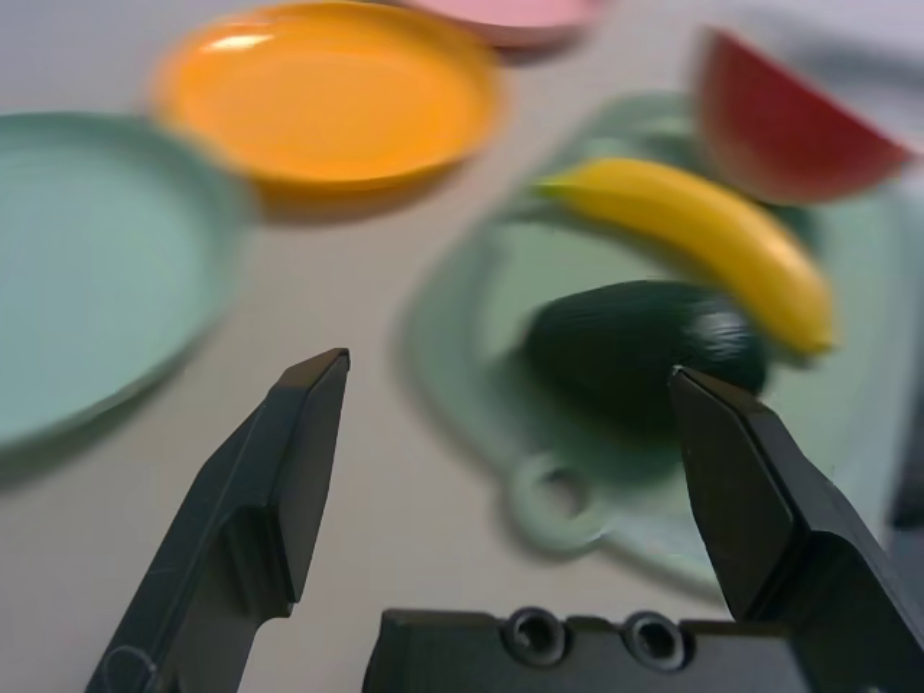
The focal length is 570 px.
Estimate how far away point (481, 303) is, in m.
0.274
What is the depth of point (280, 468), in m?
0.084
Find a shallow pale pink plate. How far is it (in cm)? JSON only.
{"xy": [506, 22], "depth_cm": 43.2}
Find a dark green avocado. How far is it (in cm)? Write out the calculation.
Location: (608, 345)
Edge pixels: (544, 383), (754, 328)
Size in pixels = sqrt((754 - 544)^2 + (383 - 328)^2) = 217 px
True size ≈ 7.7 cm
Distance = focal length * true size / size in pixels = 570 * 7.7 / 217 = 20.2 cm
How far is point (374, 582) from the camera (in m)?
0.195
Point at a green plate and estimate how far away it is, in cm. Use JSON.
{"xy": [534, 253], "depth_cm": 29.6}
